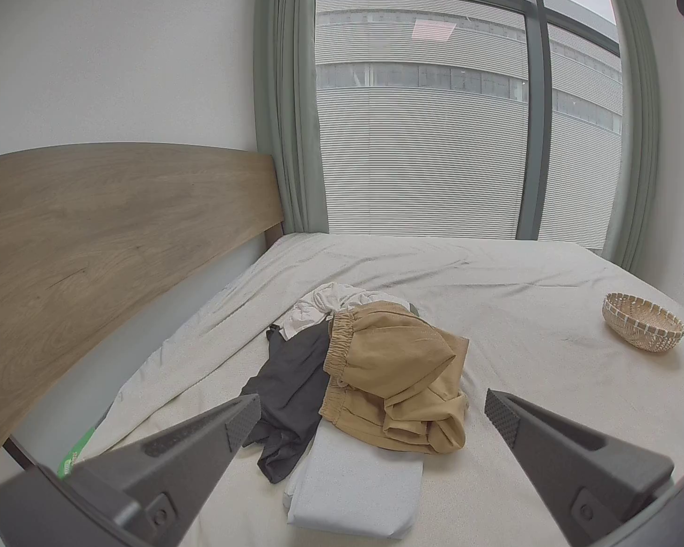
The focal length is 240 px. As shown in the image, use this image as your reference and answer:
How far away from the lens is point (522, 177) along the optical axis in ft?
4.185

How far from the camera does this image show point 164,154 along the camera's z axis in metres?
0.561

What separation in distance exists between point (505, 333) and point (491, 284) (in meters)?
0.273

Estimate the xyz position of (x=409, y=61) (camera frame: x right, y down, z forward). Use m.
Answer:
(0.373, -1.271, 1.124)

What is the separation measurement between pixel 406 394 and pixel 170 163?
80.7cm

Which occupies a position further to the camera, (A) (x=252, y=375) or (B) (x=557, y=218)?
(B) (x=557, y=218)

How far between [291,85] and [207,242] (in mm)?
977

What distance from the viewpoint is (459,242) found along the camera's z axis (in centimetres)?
123.3

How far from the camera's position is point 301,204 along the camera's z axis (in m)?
1.393

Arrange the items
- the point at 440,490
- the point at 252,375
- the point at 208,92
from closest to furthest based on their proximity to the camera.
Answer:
1. the point at 440,490
2. the point at 252,375
3. the point at 208,92

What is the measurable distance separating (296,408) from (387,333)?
0.179 m

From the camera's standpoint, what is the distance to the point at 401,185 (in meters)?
1.404

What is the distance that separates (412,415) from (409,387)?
0.130 ft

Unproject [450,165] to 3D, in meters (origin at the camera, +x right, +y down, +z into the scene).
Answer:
(0.655, -0.669, 1.323)

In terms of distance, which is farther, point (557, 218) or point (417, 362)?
point (557, 218)

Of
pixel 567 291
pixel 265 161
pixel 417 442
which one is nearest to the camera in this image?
pixel 417 442

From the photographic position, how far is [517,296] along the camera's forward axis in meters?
0.657

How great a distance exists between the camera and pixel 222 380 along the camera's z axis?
0.436m

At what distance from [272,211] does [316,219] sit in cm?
26.2

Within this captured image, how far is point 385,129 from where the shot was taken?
1299mm

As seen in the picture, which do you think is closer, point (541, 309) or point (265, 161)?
point (541, 309)

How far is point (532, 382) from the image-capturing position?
36.5 centimetres

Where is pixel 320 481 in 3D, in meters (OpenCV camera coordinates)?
(-0.031, 0.246, 0.232)
